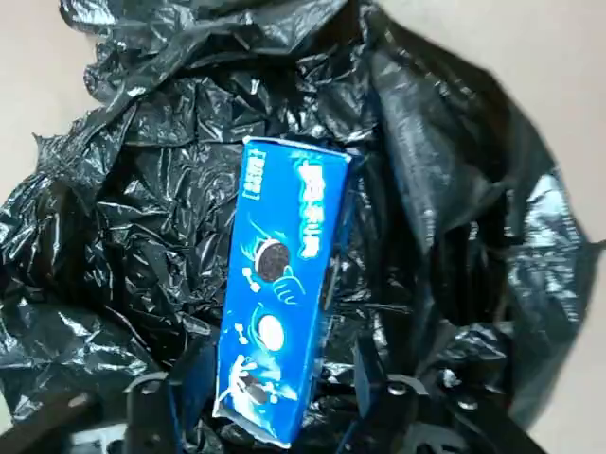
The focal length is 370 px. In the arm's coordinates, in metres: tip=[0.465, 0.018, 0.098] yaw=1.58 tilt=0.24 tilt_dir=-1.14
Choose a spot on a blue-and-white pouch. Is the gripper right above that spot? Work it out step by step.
Blue-and-white pouch: at (282, 283)
Spot straight below the gripper: (306, 311)
Offset right in the image: about -0.013 m
Offset up in the image: about 0.015 m
Image right, in the arm's axes = (cos(yaw), sin(yaw)) = (cos(1.58), sin(1.58)) = (-0.009, 1.000)
Image up, in the arm's axes = (-sin(yaw), cos(yaw)) = (-1.000, -0.009)
Move = offset right * image right + offset up * image up = -0.013 * (-0.009, 1.000) + 0.015 * (-1.000, -0.009) = (-0.015, -0.013) m
Target = tip + move = (0.465, 0.018) + (-0.015, -0.013) = (0.450, 0.005) m
Distance to move = sqrt((-0.015)^2 + (-0.013)^2) = 0.01985 m
Lined up (within 0.02 m)? 0.01985 < 0.02, so yes
